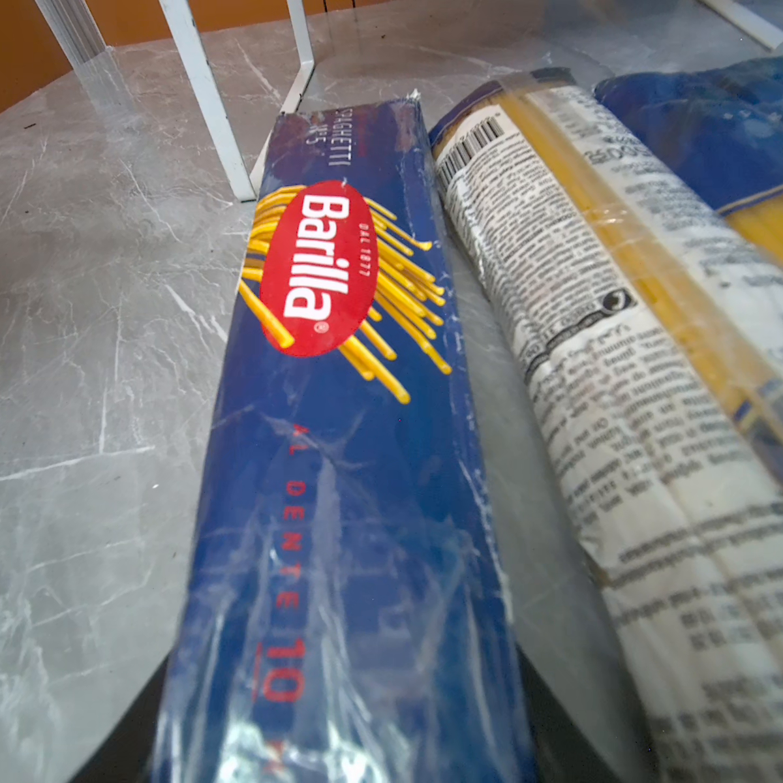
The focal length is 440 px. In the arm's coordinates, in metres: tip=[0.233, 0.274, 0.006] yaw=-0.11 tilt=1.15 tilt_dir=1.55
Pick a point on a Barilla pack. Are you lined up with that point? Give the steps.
Barilla pack: at (338, 474)
Where the gripper would land if lowered vertically: (347, 630)
Offset right in the image ≈ 0.005 m (as if seen from straight overhead; perspective puts the point's pixel left of the landing spot)
Offset up in the image ≈ 0.018 m
Image right, in the arm's axes = (cos(yaw), sin(yaw)) = (cos(-0.11), sin(-0.11)) = (0.994, -0.110)
Image up, in the arm's axes = (-sin(yaw), cos(yaw)) = (0.110, 0.994)
Move = offset right · image right + offset up · image up = 0.005 · (0.994, -0.110) + 0.018 · (0.110, 0.994) = (0.007, 0.017) m
Goal = tip + move = (0.233, 0.274) + (0.007, 0.017) = (0.240, 0.291) m
Distance to move = √(0.007² + 0.017²) = 0.018 m
Lined up (within 0.02 m)? 0.018 < 0.02, so yes
